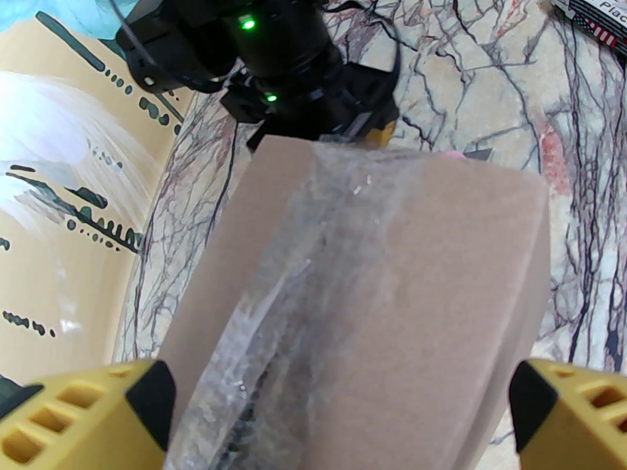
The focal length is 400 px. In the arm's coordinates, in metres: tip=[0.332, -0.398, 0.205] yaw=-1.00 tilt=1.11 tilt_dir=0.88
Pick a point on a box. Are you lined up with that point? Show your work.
Box: at (370, 294)
Going straight down, the gripper lands at: (361, 379)
Offset right in the picture ≈ 0.004 m
Offset up in the picture ≈ 0.027 m
Picture right, in the arm's axes = (cos(yaw), sin(yaw)) = (cos(-1.00), sin(-1.00)) = (0.540, -0.841)
Picture up, in the arm's axes = (-sin(yaw), cos(yaw)) = (0.841, 0.540)
Move = offset right * picture right + offset up * picture up = 0.004 * (0.540, -0.841) + 0.027 * (0.841, 0.540) = (0.025, 0.011) m
Target = tip + move = (0.332, -0.398) + (0.025, 0.011) = (0.357, -0.387) m
Distance to move = sqrt(0.025^2 + 0.011^2) = 0.027 m
Lined up (within 0.02 m)? 0.027 >= 0.02, so no
